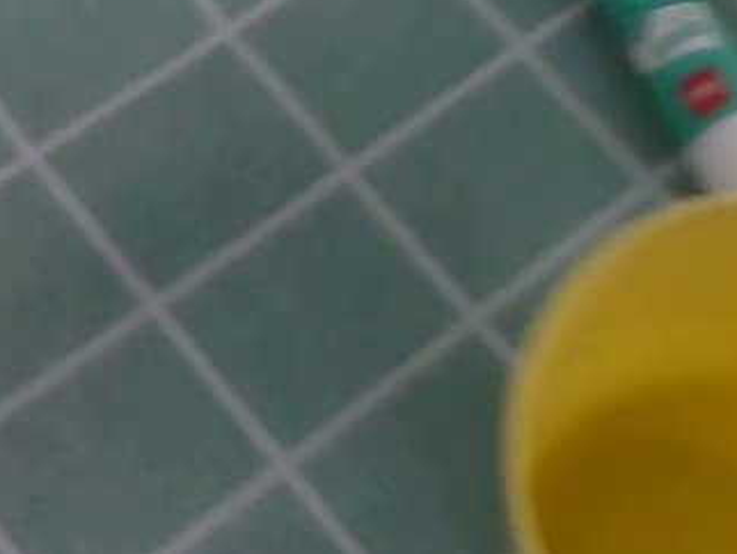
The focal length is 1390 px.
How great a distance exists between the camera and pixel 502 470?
28.0 centimetres

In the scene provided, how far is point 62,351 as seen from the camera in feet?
0.950

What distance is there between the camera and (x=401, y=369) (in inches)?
11.36

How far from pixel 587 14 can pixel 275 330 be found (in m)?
0.107

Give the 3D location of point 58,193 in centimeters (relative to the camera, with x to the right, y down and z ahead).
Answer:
(-6.6, -1.8, 30.5)

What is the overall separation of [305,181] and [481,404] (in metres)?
0.064

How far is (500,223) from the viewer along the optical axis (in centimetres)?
30.4

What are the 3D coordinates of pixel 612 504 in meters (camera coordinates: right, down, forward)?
(0.047, 0.044, 0.266)

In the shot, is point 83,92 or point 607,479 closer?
point 607,479

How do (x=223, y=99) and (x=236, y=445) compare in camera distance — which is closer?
(x=236, y=445)

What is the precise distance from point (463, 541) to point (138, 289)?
0.282 ft

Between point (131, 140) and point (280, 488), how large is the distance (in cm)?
8.6

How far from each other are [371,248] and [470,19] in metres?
0.064

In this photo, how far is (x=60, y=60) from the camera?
319 mm

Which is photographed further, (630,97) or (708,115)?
(630,97)

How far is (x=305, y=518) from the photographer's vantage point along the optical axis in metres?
0.275

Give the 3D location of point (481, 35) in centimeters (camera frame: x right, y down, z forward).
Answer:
(2.6, -5.6, 32.5)

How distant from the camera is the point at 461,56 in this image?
0.322 m

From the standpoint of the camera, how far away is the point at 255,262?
0.299 meters

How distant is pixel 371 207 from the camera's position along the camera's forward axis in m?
0.305

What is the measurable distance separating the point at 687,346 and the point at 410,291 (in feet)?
0.230
